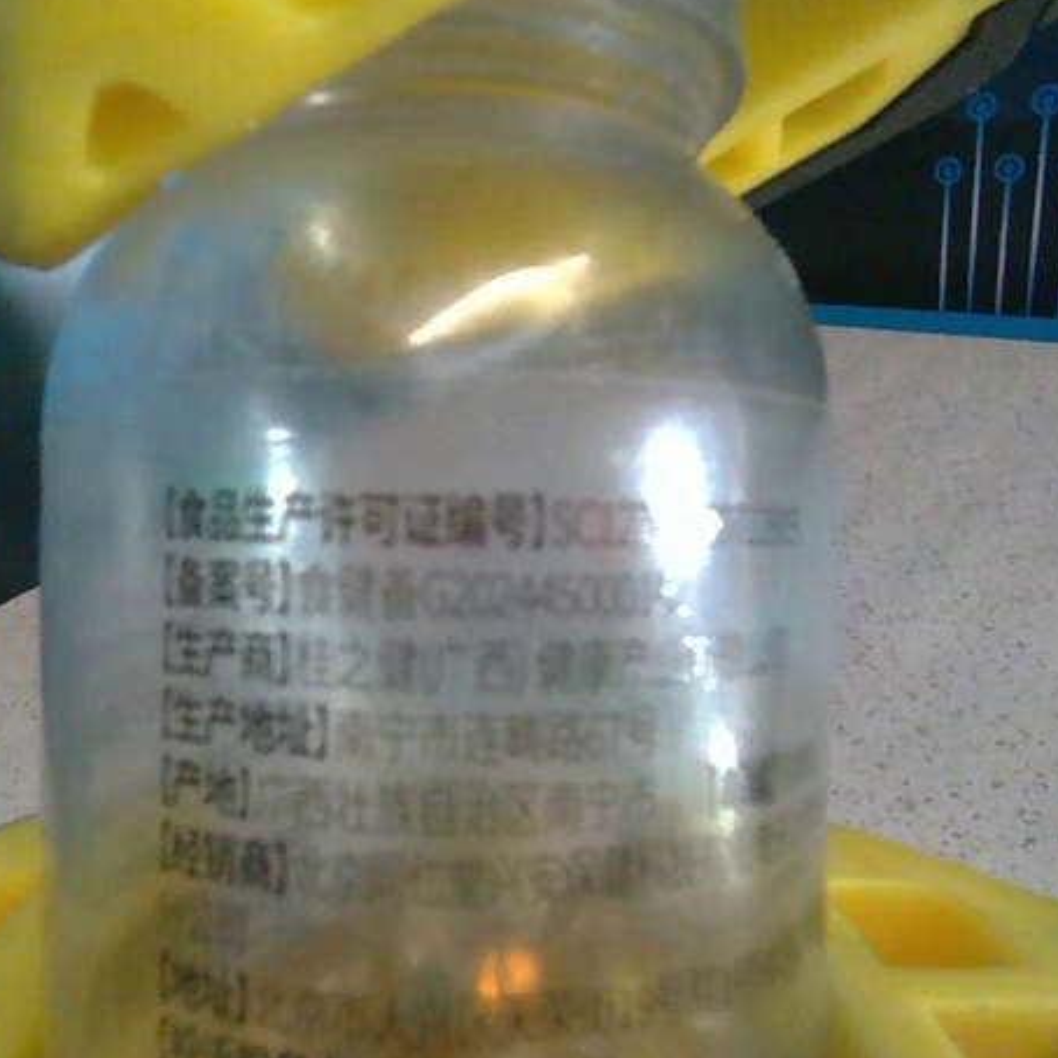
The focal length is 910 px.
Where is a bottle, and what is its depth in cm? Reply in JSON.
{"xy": [441, 667], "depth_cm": 4.7}
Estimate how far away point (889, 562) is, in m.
0.386
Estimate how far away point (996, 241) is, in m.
0.601
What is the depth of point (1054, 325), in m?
0.582
